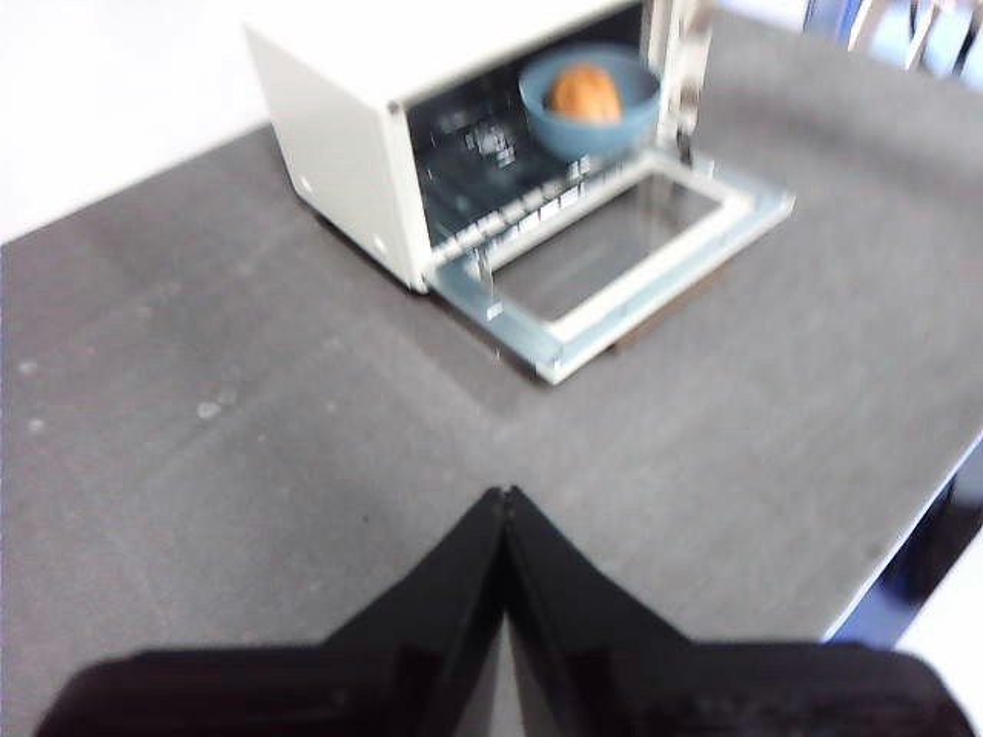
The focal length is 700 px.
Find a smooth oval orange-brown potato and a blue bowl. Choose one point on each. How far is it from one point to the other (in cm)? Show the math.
Smooth oval orange-brown potato: pixel (581, 92), depth ~ 62.0 cm
Blue bowl: pixel (569, 138), depth ~ 62.5 cm
Difference in the image plane ~ 4.0 cm
Depth difference = 62.5 - 62.0 = 0.5 cm
Straight-line distance = sqrt(difference in the image plane**2 + depth difference**2) = sqrt(4.0**2 + 0.5**2) = 4.0 cm
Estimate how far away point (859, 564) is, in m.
0.436
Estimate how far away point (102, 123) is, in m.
0.704
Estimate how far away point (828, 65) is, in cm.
82.4
